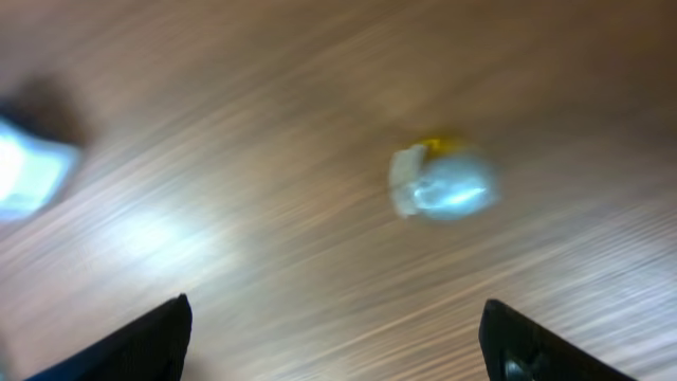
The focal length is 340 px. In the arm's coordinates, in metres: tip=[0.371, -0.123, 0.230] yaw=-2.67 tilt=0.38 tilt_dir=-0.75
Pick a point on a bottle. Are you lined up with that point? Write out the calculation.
Bottle: at (38, 160)
Going straight down, the gripper lands at: (369, 208)
Error right in the image ~ -0.325 m
Error up in the image ~ 0.043 m
Image right, in the arm's axes = (cos(yaw), sin(yaw)) = (cos(-2.67), sin(-2.67)) = (-0.891, -0.454)
Image up, in the arm's axes = (-sin(yaw), cos(yaw)) = (0.454, -0.891)
Move = error right * image right + error up * image up = -0.325 * (-0.891, -0.454) + 0.043 * (0.454, -0.891) = (0.309, 0.109) m
New position = tip + move = (0.371, -0.123) + (0.309, 0.109) = (0.680, -0.014) m
Length of the move = sqrt(0.309**2 + 0.109**2) = 0.328 m
Lined up (within 0.02 m)? 0.328 >= 0.02, so no
